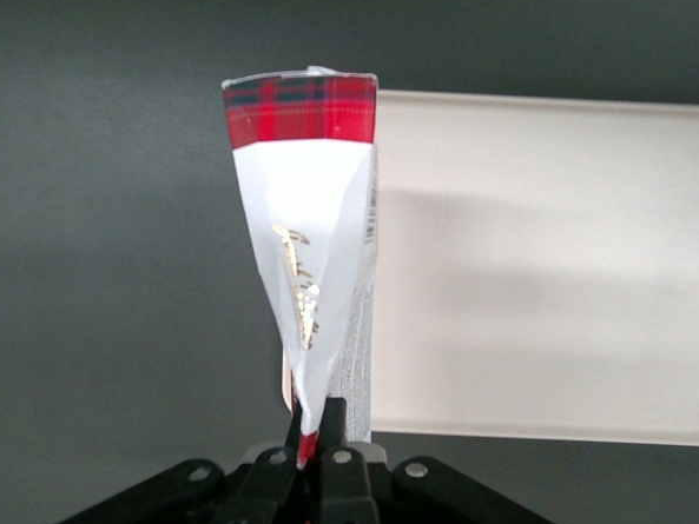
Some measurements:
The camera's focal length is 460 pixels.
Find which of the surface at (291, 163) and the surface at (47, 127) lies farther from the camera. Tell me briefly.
the surface at (47, 127)
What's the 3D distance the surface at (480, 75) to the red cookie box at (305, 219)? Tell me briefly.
Around 265 mm.
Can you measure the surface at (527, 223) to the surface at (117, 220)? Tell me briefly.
approx 320 mm
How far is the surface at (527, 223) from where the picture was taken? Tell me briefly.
Around 351 mm.
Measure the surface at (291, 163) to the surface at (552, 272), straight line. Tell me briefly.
I get 288 mm.
